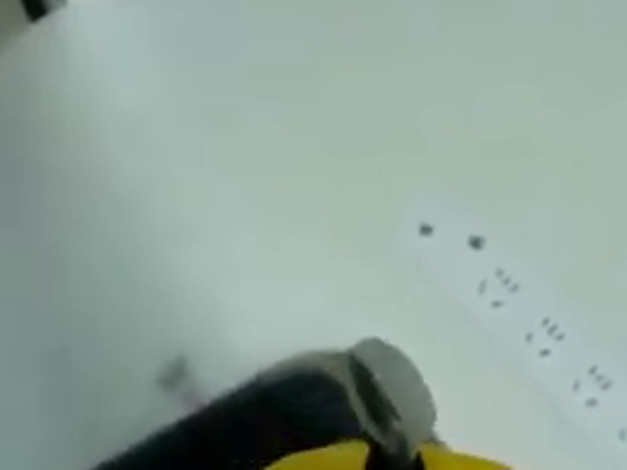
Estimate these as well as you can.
Q: What's the camera's distance to the spot at pixel (524, 408)?
A: Roughly 25.7cm
Q: Judging from the image, how far is the spot at pixel (131, 107) from the spot at pixel (524, 408)?
A: Roughly 37.0cm
Q: Relative to the camera, is the spot at pixel (13, 98) farther off than the spot at pixel (30, 383)?
A: Yes
Q: what depth is the spot at pixel (52, 127) at
A: Roughly 40.5cm
Q: depth from camera for the spot at pixel (83, 185)
A: Roughly 36.7cm
Q: For this image, determine the depth of the spot at pixel (131, 107).
A: Roughly 40.7cm
Q: If I drew a straight line from the spot at pixel (30, 383) to the spot at pixel (374, 105), how long would it be?
A: Roughly 31.9cm
Q: If I'm looking through this camera, how far away is the spot at pixel (374, 105)?
A: Roughly 38.6cm
